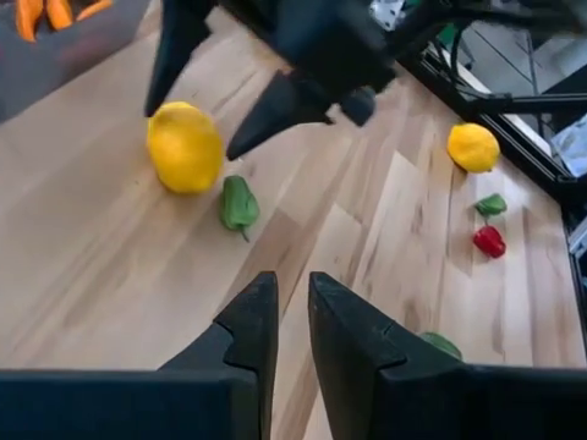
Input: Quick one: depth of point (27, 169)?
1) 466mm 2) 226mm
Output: 2
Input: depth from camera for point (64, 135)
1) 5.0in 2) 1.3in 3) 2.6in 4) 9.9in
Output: 4
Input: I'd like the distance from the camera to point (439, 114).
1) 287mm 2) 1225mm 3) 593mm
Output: 3
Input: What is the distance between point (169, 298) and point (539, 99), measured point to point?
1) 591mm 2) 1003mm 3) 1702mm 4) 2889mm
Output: 1
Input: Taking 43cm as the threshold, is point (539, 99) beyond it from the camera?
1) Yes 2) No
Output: 1
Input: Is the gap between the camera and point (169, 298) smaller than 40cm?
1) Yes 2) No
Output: 1
